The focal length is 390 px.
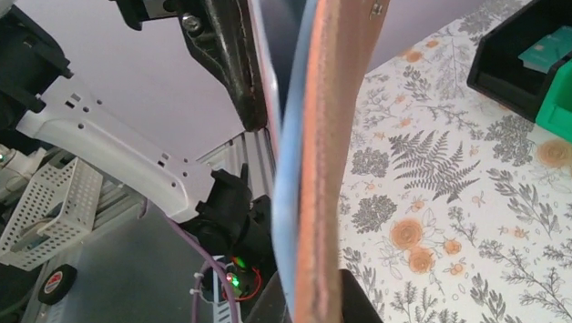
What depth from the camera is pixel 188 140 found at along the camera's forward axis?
0.808 metres

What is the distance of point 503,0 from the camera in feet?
2.107

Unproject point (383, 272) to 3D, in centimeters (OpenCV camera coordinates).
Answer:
(11.4, 13.0, 45.6)

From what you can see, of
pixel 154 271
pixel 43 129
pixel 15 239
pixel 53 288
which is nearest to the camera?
pixel 43 129

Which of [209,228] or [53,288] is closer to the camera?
[209,228]

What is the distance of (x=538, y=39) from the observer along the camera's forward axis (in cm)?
51.5

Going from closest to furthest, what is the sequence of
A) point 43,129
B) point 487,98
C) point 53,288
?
point 43,129, point 487,98, point 53,288

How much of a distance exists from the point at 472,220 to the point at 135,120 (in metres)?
0.610

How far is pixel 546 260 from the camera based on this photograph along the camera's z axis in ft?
1.203

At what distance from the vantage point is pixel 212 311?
555mm

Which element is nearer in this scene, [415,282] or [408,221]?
[415,282]

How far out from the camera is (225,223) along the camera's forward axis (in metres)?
0.472

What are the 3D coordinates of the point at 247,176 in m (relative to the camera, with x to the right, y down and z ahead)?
(-0.068, 0.027, 0.703)

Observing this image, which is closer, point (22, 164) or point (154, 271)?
point (154, 271)

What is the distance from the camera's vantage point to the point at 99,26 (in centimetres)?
63.5

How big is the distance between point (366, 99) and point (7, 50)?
0.500 metres

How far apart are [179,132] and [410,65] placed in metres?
0.459

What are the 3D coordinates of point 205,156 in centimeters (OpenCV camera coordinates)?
(-16.9, -1.2, 83.9)

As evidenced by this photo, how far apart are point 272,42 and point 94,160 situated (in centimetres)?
37.9

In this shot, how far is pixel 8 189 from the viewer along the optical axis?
126.6 cm

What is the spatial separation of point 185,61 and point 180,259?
0.342 meters

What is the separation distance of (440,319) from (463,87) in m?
0.343

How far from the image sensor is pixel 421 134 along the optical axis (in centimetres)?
55.5
